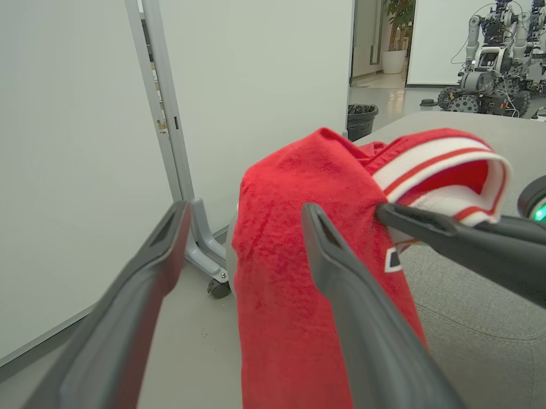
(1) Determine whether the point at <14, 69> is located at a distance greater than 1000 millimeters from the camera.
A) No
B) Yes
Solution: A
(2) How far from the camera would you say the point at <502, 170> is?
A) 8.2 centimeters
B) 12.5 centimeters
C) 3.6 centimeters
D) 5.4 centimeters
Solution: B
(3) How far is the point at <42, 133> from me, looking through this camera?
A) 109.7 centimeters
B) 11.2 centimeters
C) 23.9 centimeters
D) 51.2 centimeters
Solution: D
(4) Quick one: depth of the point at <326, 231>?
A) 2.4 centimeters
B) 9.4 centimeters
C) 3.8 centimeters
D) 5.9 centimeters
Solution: B
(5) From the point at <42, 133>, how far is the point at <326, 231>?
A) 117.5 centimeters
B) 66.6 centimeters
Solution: B
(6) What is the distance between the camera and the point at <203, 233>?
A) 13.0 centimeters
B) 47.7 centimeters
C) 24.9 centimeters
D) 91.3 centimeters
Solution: D
